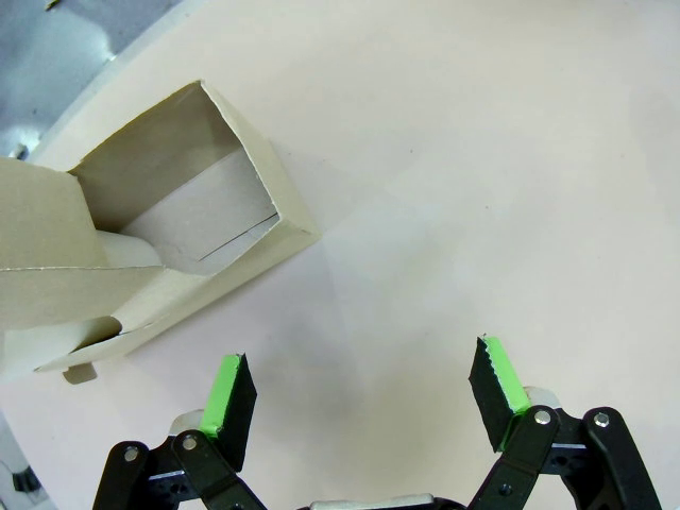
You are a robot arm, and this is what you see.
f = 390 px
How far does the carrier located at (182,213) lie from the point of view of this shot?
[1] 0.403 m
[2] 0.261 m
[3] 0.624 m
2
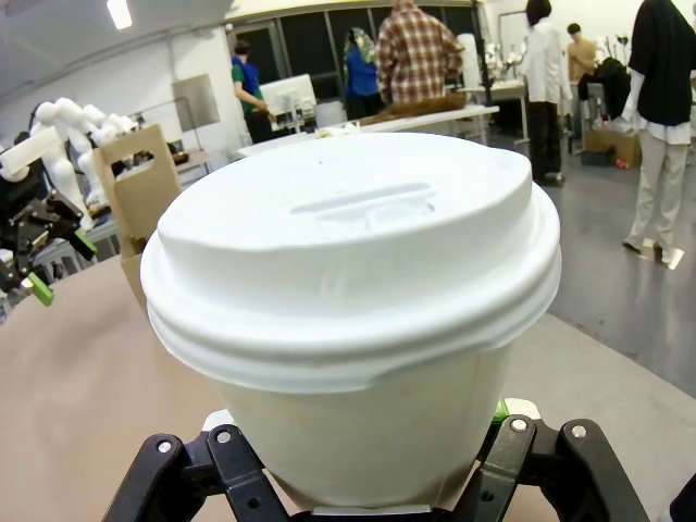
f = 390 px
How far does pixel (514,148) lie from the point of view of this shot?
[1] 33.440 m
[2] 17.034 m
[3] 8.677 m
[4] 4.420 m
4
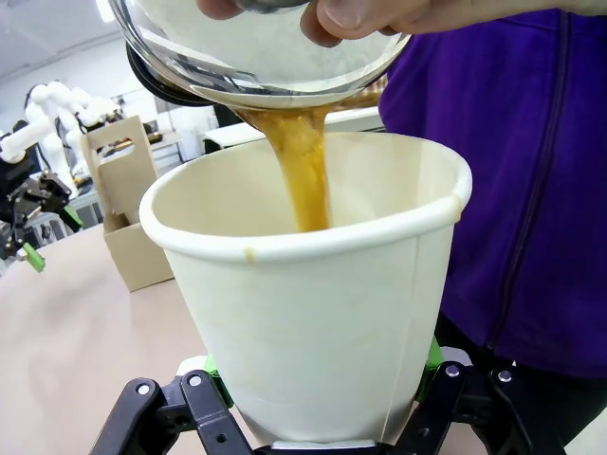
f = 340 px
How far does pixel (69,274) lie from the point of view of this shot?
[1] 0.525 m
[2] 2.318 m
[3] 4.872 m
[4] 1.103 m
1
